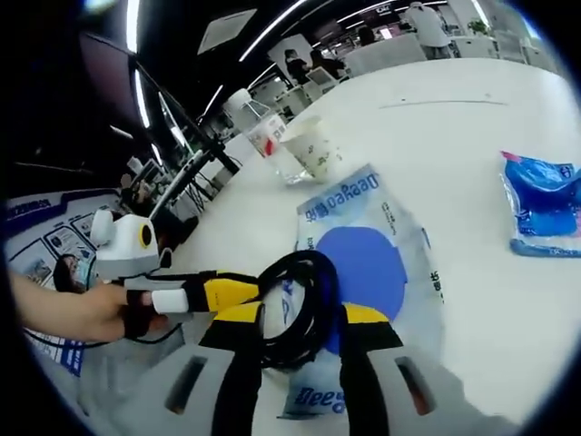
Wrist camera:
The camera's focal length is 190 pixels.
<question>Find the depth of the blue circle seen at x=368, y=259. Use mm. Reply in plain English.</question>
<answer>From the lens, the blue circle seen at x=368, y=259 is about 139 mm away.</answer>
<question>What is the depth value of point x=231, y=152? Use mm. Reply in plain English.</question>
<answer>The image puts point x=231, y=152 at a depth of 1913 mm.</answer>
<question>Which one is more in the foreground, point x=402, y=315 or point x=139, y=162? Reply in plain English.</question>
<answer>Between point x=402, y=315 and point x=139, y=162, the one closer to the camera is point x=402, y=315.</answer>
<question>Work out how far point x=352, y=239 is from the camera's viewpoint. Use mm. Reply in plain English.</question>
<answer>The camera's distance to point x=352, y=239 comes out to 159 mm.</answer>
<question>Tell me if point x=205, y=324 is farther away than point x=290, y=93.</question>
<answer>no</answer>
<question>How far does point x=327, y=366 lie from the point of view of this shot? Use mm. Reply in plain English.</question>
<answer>Along the camera's viewing axis, point x=327, y=366 is 102 mm out.</answer>
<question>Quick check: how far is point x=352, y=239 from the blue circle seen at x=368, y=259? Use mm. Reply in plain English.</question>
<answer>Between point x=352, y=239 and the blue circle seen at x=368, y=259, the distance is 25 mm.</answer>
